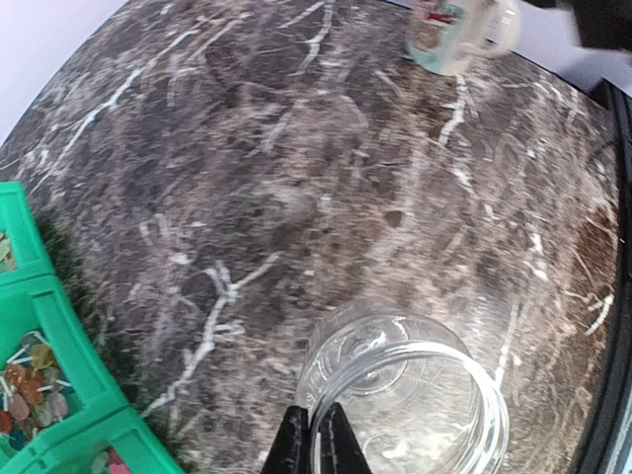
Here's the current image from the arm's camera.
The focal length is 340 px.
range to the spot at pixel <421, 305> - 23.8 centimetres.
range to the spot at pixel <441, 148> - 28.1 centimetres.
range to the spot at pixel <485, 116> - 29.5 centimetres.
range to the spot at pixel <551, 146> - 28.5 centimetres.
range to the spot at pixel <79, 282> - 24.5 centimetres.
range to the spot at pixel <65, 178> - 27.8 centimetres.
